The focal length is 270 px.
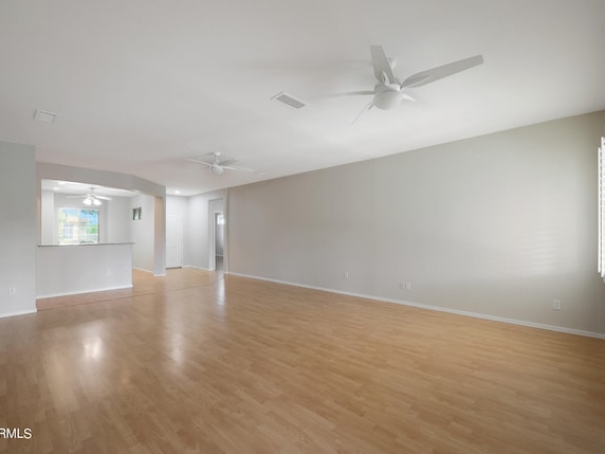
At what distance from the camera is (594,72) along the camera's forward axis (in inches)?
105

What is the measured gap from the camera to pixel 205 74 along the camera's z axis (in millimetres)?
2467

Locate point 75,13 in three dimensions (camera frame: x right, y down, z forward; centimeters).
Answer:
(-146, -138, 172)

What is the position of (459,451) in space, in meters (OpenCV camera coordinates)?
(0.95, 1.36, 1.70)

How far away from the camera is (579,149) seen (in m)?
3.67

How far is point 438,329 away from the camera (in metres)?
3.84

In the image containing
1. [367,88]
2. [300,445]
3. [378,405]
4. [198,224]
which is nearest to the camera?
[300,445]

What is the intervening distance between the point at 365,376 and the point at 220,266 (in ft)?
29.8

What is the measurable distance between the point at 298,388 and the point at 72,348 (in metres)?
2.70

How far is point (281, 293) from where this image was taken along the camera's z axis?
20.0 feet

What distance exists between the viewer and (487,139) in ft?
14.1

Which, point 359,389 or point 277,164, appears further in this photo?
point 277,164

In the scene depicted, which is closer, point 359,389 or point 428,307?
point 359,389

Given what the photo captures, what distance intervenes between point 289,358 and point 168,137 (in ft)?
11.5

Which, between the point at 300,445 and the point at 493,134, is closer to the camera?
the point at 300,445

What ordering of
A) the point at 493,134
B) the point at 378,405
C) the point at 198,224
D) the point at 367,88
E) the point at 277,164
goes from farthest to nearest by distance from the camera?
the point at 198,224 > the point at 277,164 > the point at 493,134 > the point at 367,88 > the point at 378,405

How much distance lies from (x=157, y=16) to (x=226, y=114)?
5.04 feet

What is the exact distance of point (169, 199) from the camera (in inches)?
394

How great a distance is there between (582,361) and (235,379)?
3.51m

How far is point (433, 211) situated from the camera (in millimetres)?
4822

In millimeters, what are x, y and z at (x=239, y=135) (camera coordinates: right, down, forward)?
(-947, -1360, 4077)

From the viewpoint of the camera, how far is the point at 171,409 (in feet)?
6.65

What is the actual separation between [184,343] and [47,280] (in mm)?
4567
